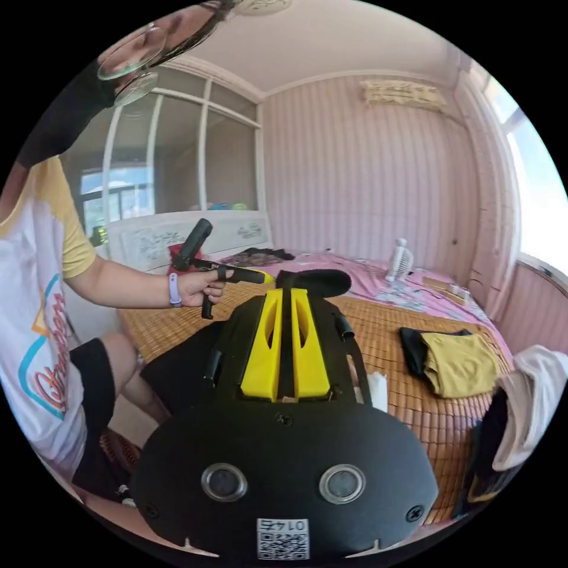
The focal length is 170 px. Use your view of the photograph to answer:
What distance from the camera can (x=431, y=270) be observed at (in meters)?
1.49

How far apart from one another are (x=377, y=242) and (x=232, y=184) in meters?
2.32

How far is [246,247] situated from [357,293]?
1.65 meters

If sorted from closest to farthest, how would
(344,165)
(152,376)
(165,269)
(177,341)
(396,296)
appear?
(152,376), (177,341), (396,296), (165,269), (344,165)

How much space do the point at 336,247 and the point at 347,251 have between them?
16.2 cm

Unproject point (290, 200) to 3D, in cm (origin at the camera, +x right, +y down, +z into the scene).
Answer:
(8.6, -128.4, 225.5)

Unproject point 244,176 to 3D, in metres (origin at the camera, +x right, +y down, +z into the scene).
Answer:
(-0.622, -1.738, 2.212)

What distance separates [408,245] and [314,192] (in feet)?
4.65

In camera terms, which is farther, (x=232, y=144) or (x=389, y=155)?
(x=232, y=144)

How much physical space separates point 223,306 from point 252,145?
2.55 m

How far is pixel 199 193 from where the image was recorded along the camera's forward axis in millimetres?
1623

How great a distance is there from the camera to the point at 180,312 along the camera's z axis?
0.81 metres

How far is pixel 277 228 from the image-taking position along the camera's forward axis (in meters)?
2.52

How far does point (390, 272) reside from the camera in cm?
118.8

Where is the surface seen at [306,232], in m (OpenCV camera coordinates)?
(0.319, -0.813, 2.332)

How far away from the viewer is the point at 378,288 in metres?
1.07

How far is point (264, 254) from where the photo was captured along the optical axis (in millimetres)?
1753

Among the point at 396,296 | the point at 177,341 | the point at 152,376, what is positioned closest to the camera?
the point at 152,376

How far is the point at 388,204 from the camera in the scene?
1630mm

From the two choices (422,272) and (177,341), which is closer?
(177,341)

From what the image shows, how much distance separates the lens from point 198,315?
0.79m

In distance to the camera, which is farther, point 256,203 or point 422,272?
point 256,203

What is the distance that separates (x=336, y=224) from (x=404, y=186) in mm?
1026
